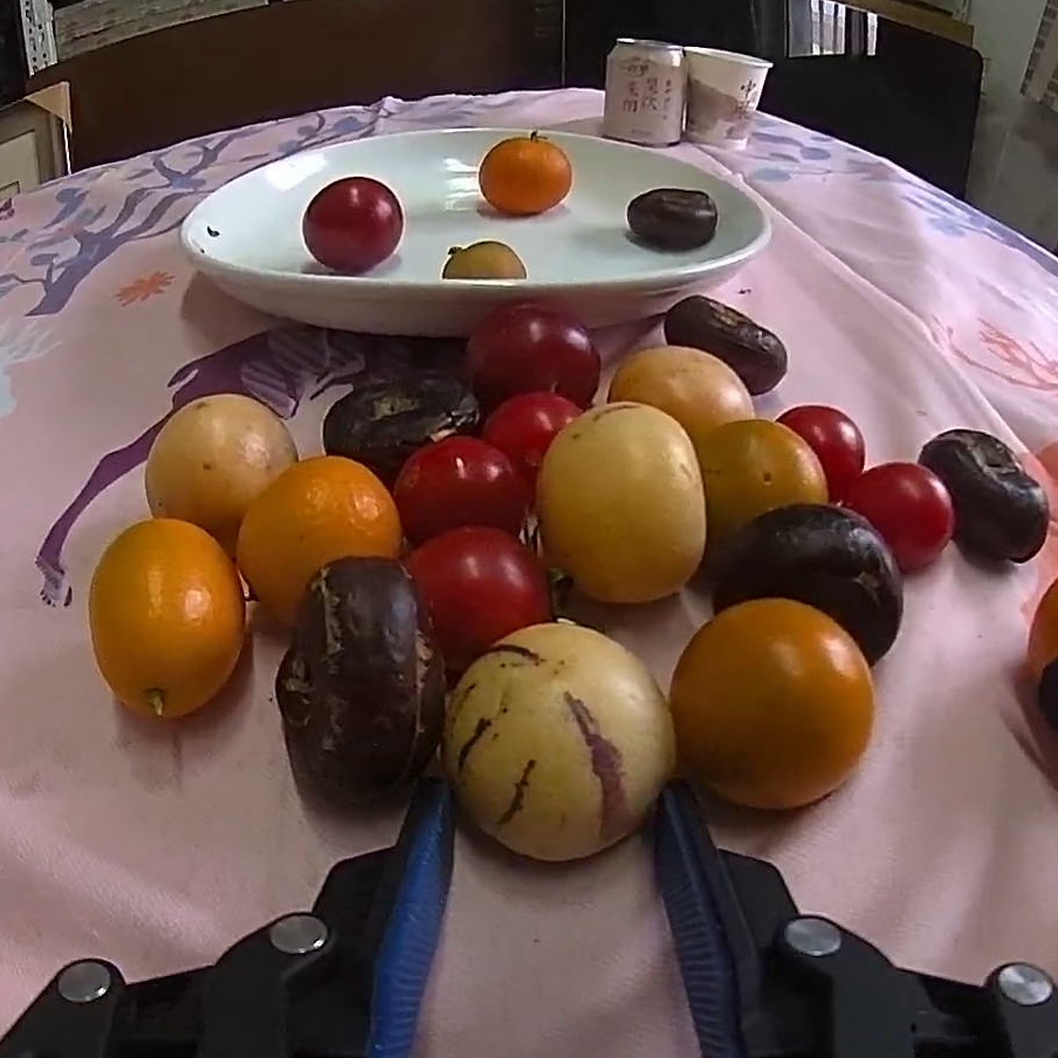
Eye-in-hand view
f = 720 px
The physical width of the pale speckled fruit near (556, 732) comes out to 0.04 metres.
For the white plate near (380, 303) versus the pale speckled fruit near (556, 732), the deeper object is the white plate.
